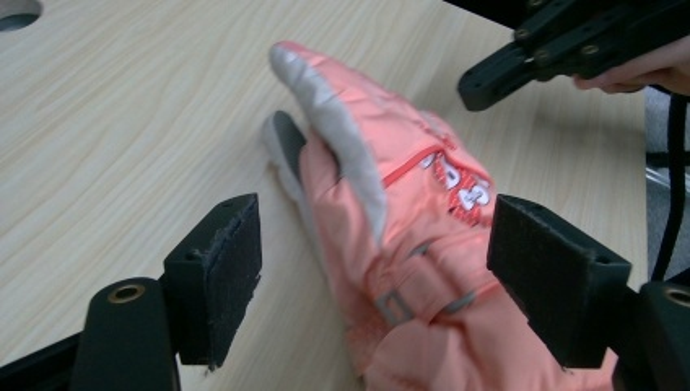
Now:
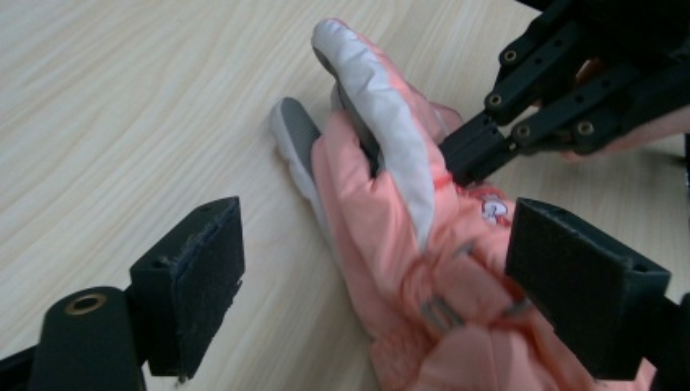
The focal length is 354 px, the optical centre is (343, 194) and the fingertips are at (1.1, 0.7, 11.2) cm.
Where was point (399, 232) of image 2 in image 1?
[358, 231]
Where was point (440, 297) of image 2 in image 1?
[395, 292]
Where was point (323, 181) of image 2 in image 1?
[307, 184]
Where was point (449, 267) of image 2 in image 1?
[404, 265]
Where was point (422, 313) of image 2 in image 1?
[382, 306]
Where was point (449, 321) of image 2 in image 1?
[402, 315]
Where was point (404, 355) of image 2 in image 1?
[375, 341]
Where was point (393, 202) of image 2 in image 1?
[350, 205]
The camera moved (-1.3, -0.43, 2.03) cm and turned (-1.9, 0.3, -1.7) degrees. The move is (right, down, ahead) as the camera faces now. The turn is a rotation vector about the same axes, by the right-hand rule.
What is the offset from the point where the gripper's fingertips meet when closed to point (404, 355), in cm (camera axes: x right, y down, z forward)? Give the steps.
Match in image 1: (375, 341)
Lens distortion: small
Without the rotation = (375, 341) rotated by (1.9, -0.3, 1.7) degrees = (369, 328)
Parallax in x = 369 − 404 = -35 px
Pixels from centre = 369 − 343 = 26 px
Depth = (focal length × move right − pixels from centre × move ahead) ÷ parallax = (354 × (-1.3) − 26 × 2.03) ÷ (-35) = (-460.2 − 52.78) ÷ (-35) = -512.98 ÷ (-35) = 14.7 cm
Right of the camera = (x − centre x) × depth ÷ focal length = (404 − 343) × 14.7 ÷ 354 = 2.5 cm
Down from the camera = (y − centre y) × depth ÷ focal length = (355 − 194) × 14.7 ÷ 354 = 6.7 cm
Offset = (right, down, depth) − fingertips = (2.5, 6.7, 14.7) − (1.1, 0.7, 11.2) = (1.4, 6.0, 3.5) cm
Between the fingers? no
